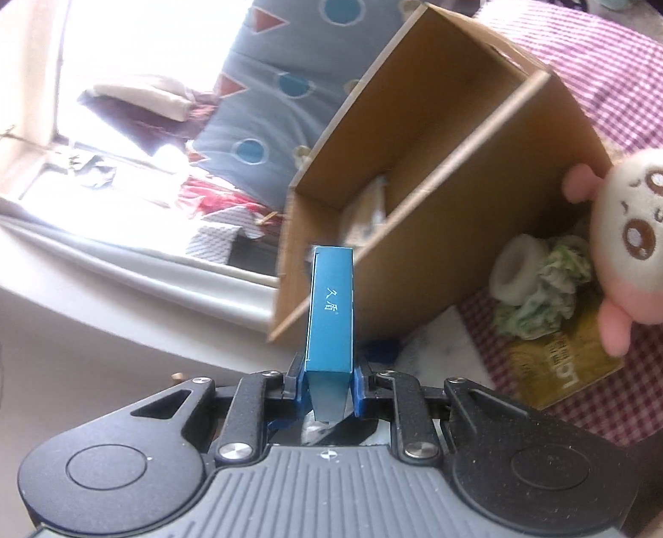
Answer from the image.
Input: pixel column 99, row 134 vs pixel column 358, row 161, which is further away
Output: Pixel column 99, row 134
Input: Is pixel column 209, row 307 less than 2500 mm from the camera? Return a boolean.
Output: True
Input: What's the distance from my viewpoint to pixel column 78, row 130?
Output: Approx. 1596 mm
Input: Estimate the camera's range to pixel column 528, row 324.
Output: Approx. 163 mm
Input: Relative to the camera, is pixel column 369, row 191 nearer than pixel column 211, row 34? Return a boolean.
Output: True
